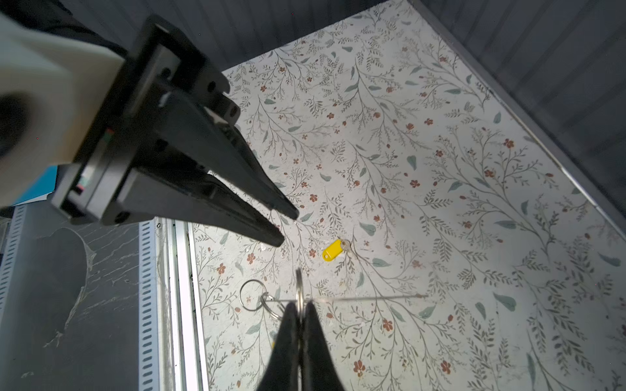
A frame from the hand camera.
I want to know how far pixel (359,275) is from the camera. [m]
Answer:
Approximately 0.391 m
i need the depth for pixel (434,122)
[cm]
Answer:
Approximately 47.0 cm
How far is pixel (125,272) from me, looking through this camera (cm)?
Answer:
Approximately 47.1 cm
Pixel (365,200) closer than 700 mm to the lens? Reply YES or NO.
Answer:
YES
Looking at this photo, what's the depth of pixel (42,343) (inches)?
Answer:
Approximately 17.6 in
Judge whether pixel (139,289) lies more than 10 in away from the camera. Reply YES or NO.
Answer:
YES
